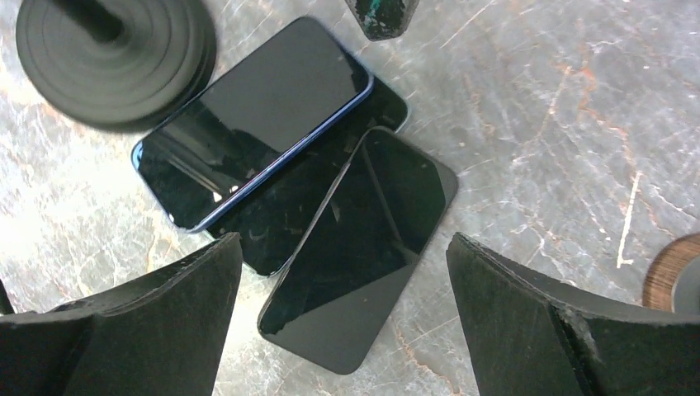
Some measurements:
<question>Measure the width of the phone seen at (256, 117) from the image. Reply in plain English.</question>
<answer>Looks like 6.9 centimetres.</answer>
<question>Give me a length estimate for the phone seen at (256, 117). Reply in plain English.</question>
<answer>That's around 14.7 centimetres.</answer>
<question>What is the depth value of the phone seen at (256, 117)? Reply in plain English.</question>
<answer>Roughly 22.1 centimetres.</answer>
